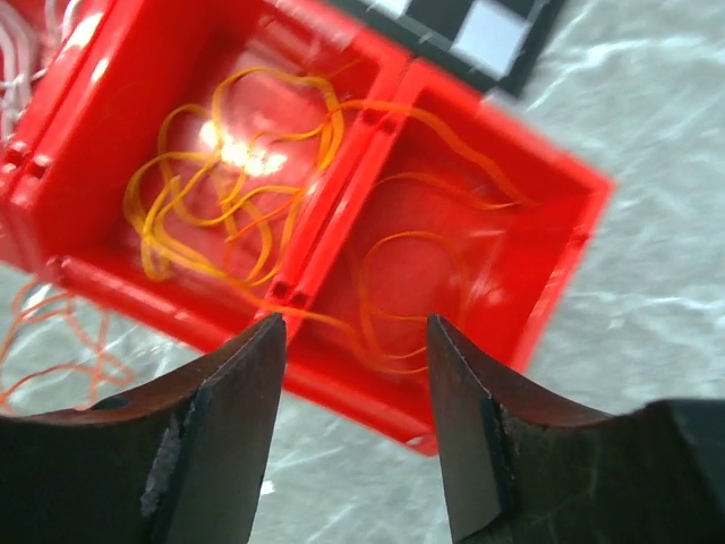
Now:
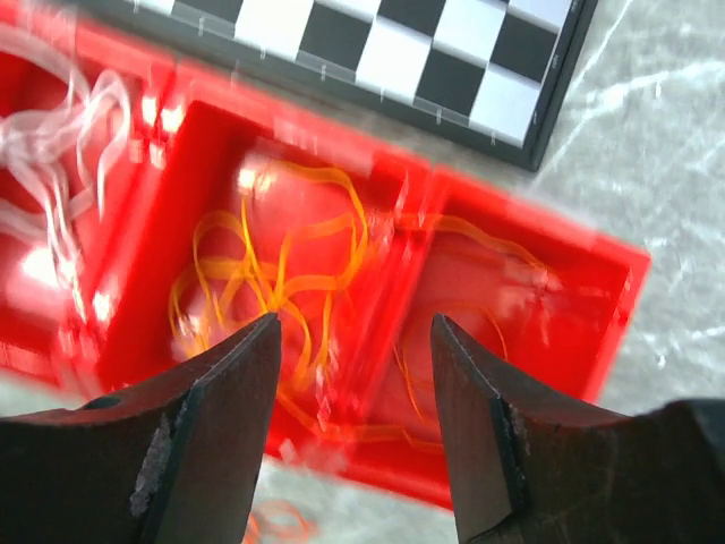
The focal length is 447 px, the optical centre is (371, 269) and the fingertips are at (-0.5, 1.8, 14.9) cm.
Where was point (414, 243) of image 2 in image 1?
[382, 131]
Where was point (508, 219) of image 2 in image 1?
[477, 119]
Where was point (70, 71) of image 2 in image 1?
out of view
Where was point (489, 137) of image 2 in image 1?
[469, 66]
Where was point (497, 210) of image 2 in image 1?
[468, 108]
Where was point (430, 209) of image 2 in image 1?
[403, 99]
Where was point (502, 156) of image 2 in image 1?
[480, 87]
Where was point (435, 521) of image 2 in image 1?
[376, 452]
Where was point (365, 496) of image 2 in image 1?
[302, 413]
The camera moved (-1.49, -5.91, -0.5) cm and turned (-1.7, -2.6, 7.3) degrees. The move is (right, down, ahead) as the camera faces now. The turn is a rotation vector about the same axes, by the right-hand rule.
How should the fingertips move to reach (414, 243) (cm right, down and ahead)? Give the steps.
In image 1: (382, 131)
Lens distortion: small
With the camera's turn undone = (382, 131) rotated by (1.7, 2.6, -7.3) degrees = (384, 115)
Disparity in y = 115 - 243 = -128 px
Pixels from centre = 115 - 269 = -154 px
Depth = (focal length * move down - pixels from centre * move ahead) / disparity = (447 * (-5.91) - (-154) * (-0.5)) / (-128) = (-2641.77 - 77) / (-128) = -2718.77 / (-128) = 21.2 cm
Right of the camera = (x - centre x) * depth / focal length = (414 - 371) * 21.2 / 447 = 2.0 cm
Down from the camera = (y - centre y) * depth / focal length = (243 - 269) * 21.2 / 447 = -1.2 cm
From the fingertips = (right, down, depth) - fingertips = (2.0, -1.2, 21.2) - (-0.5, 1.8, 14.9) = (2.5, -3.0, 6.3) cm
Between the fingers? no
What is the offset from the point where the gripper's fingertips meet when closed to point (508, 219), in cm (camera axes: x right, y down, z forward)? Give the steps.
In image 1: (477, 119)
Lens distortion: small
With the camera's turn undone = (477, 119) rotated by (1.7, 2.6, -7.3) degrees = (479, 88)
Disparity in y = 88 - 219 = -131 px
Pixels from centre = 88 - 269 = -181 px
Depth = (focal length * move down - pixels from centre * move ahead) / disparity = (447 * (-5.91) - (-181) * (-0.5)) / (-131) = (-2641.77 - 90.5) / (-131) = -2732.27 / (-131) = 20.9 cm
Right of the camera = (x - centre x) * depth / focal length = (508 - 371) * 20.9 / 447 = 6.4 cm
Down from the camera = (y - centre y) * depth / focal length = (219 - 269) * 20.9 / 447 = -2.3 cm
From the fingertips = (right, down, depth) - fingertips = (6.4, -2.3, 20.9) - (-0.5, 1.8, 14.9) = (6.9, -4.1, 6.0) cm
Between the fingers? no
